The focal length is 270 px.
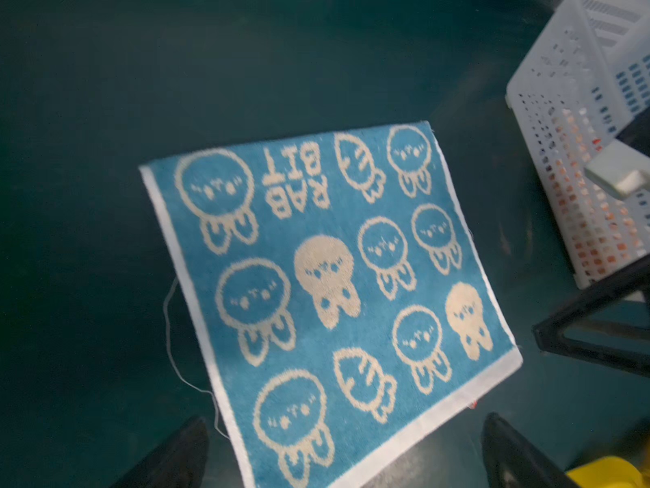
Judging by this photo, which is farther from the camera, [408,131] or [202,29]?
[408,131]

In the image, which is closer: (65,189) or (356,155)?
(65,189)

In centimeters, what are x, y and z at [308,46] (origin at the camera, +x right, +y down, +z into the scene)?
(-1.4, -17.0, 26.1)

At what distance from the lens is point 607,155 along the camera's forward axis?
0.158 metres

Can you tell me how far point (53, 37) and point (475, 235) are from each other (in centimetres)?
36.3

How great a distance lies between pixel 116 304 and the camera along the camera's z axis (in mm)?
173

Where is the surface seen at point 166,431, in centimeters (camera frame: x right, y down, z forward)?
(-9.2, 10.3, 16.5)

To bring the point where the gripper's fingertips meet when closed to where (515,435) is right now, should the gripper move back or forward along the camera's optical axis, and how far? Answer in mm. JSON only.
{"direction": "back", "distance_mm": 20}

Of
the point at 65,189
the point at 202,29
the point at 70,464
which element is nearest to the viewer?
the point at 70,464

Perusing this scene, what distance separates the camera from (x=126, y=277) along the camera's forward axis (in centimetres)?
17.8

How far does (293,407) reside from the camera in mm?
185

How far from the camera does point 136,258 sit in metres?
0.182

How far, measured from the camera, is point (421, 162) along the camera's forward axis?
0.272 meters

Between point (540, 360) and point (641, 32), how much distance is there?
1.375 ft

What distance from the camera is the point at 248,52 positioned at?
241 mm

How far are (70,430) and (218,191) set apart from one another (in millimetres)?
150

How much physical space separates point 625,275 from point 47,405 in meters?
0.318

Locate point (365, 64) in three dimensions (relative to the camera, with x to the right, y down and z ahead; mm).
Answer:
(42, -169, 279)

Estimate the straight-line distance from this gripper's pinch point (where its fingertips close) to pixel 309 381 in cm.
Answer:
10.8

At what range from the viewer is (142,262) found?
0.182m

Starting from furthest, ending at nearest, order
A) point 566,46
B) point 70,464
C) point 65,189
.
point 566,46 → point 65,189 → point 70,464

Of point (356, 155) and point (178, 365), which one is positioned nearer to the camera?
point (178, 365)

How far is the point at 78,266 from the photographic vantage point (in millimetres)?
172

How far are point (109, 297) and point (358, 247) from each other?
0.168 m

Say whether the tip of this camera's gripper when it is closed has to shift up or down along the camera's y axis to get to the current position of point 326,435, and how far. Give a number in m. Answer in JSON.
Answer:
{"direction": "down", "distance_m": 0.072}

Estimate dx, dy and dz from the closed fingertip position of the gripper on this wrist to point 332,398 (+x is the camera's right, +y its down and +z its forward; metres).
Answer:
(0.000, 0.050, 0.102)

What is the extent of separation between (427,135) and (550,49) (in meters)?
0.155
